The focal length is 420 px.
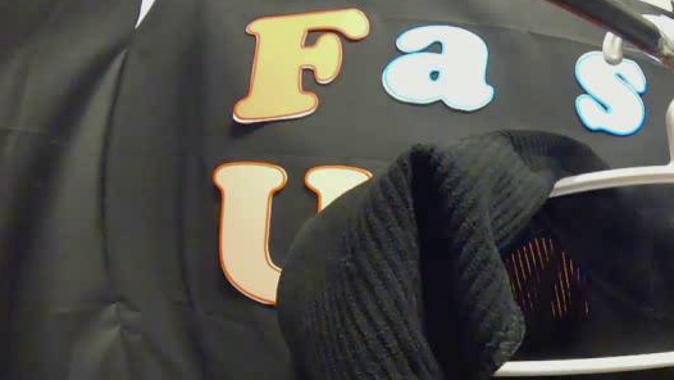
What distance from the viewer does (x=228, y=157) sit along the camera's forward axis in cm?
89.1

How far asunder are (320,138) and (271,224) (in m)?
0.225

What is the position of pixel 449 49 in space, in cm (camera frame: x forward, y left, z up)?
(88.4, -23.6, 37.8)

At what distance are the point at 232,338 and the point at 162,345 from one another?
19.7 centimetres

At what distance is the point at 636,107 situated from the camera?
798 millimetres

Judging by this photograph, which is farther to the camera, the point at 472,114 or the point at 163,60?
the point at 163,60

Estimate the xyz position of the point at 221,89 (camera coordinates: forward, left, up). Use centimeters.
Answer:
(92.6, 28.3, 27.2)

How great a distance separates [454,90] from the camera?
2.818 feet

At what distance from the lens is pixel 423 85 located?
869 mm

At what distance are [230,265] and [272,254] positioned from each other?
0.342ft

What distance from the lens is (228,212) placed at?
2.862 ft

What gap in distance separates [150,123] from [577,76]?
102.5 cm

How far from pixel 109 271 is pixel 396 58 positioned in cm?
84.3

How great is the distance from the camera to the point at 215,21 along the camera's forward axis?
98.2 centimetres

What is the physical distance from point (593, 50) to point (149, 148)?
43.95 inches

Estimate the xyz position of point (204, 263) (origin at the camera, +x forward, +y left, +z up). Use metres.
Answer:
(0.881, 0.305, -0.172)

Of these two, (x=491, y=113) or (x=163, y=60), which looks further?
(x=163, y=60)

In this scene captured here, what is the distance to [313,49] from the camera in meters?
0.919

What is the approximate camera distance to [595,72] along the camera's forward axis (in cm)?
82.4

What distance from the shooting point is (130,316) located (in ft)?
2.764
